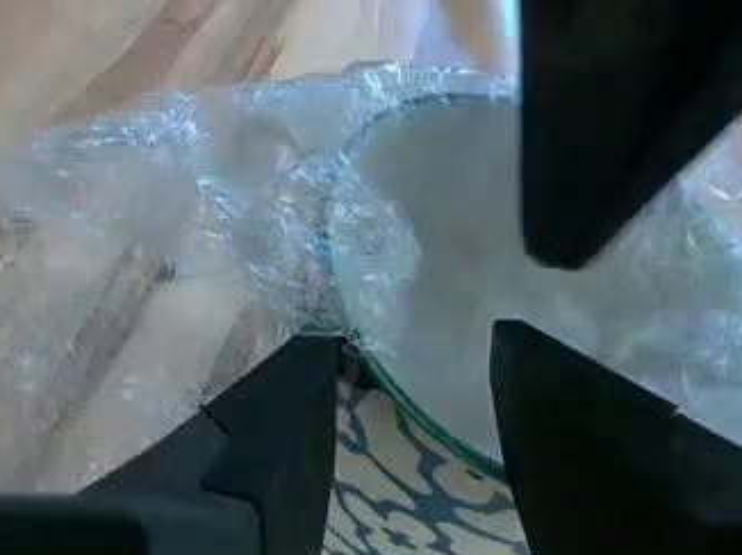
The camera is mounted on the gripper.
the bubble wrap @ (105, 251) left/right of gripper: left
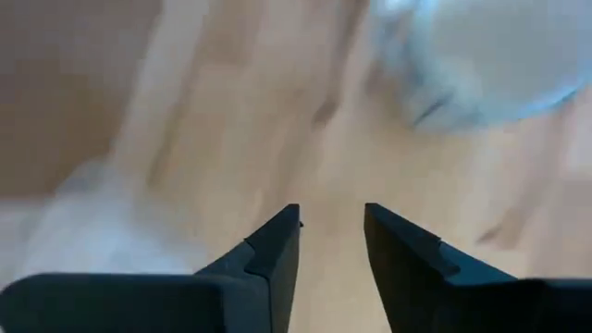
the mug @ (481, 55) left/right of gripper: right
